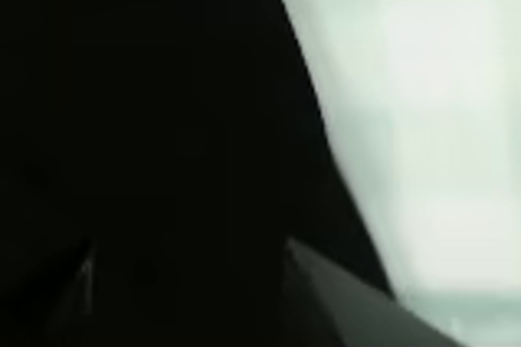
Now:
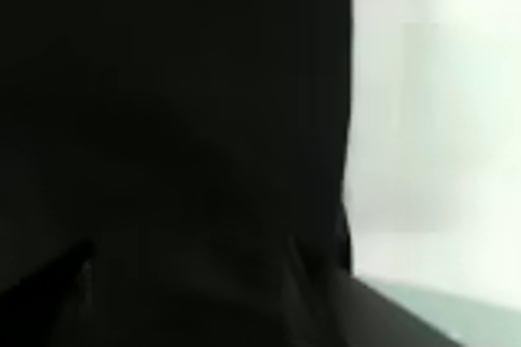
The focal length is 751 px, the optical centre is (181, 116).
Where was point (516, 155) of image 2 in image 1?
[402, 203]
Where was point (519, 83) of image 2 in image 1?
[393, 155]
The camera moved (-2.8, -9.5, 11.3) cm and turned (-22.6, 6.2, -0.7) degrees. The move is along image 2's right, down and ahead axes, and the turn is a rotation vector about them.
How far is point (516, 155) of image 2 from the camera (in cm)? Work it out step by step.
Same point in image 1: (402, 203)
Lens distortion: small
Corrected for the turn = (402, 203) rotated by (22.6, -6.2, 0.7) degrees = (322, -96)
Shift in y = -96 - 155 = -251 px
Pixels from centre = -96 - 116 = -212 px
Depth = (focal length · move down - pixels from centre · move ahead) / shift = (751 · (-9.5) - (-212) · 11.3) / (-251) = (-7134.5 - (-2395.6)) / (-251) = -4738.9 / (-251) = 18.9 cm
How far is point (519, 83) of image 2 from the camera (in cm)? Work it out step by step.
Same point in image 1: (393, 155)
Lens distortion: small
Corrected for the turn = (393, 155) rotated by (22.6, -6.2, 0.7) degrees = (318, -147)
Shift in y = -147 - 83 = -230 px
Pixels from centre = -147 - 116 = -263 px
Depth = (focal length · move down - pixels from centre · move ahead) / shift = (751 · (-9.5) - (-263) · 11.3) / (-230) = (-7134.5 - (-2971.9)) / (-230) = -4162.6 / (-230) = 18.1 cm
